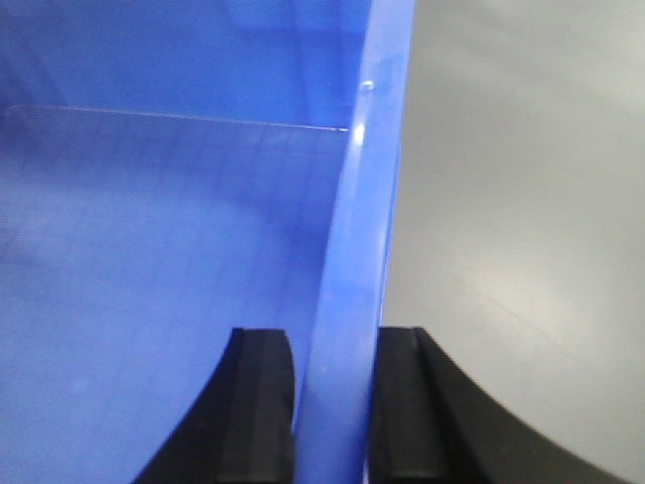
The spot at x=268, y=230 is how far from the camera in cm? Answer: 32.8
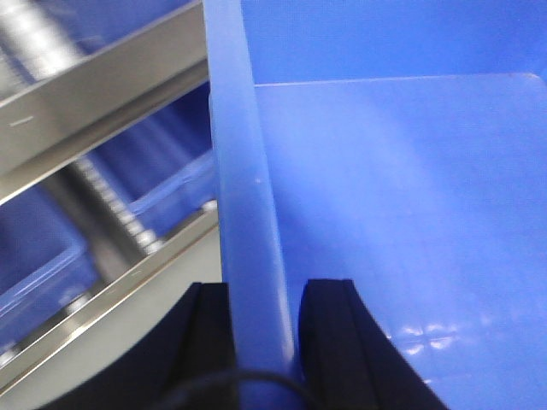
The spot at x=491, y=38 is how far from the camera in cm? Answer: 38.1
